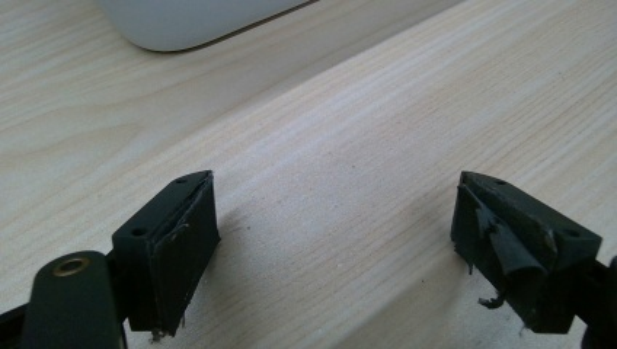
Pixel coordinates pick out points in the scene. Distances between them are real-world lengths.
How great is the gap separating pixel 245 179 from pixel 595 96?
0.15 meters

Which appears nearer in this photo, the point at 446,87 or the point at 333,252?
the point at 333,252

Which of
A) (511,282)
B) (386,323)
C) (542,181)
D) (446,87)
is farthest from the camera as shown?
(446,87)

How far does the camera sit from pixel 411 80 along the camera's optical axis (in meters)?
0.13

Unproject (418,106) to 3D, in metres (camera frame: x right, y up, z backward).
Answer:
(0.044, 0.028, -0.128)

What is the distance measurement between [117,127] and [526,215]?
0.14 metres

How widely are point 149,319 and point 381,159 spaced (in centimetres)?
8.7

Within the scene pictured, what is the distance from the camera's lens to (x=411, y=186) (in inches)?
4.36

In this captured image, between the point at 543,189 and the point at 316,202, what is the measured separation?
0.08 metres

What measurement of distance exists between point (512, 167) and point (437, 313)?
0.06 meters

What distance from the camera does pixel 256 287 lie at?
9.5 cm

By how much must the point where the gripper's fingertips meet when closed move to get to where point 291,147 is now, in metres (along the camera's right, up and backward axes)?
(-0.016, 0.018, -0.005)

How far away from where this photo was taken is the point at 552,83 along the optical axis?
13.4 centimetres

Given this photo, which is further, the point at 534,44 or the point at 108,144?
the point at 534,44

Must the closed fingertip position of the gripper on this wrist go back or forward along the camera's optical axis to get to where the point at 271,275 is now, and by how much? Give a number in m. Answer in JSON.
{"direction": "back", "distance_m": 0.017}

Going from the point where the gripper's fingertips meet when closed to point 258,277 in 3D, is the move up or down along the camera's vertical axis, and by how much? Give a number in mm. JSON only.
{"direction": "down", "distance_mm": 24}

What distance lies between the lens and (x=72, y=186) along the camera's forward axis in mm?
111

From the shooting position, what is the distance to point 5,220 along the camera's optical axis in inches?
4.13

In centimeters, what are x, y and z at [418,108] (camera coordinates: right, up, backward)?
(4.4, 2.7, -12.7)

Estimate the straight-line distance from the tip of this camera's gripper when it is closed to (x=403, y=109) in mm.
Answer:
46

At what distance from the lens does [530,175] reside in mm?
113

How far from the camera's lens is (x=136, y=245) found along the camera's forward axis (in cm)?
6.0

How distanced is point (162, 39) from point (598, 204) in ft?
0.58

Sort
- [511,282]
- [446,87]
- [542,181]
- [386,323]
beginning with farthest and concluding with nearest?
[446,87], [542,181], [386,323], [511,282]

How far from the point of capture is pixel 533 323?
62 millimetres

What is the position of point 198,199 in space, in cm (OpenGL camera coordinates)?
(-2.7, -0.6, -7.7)
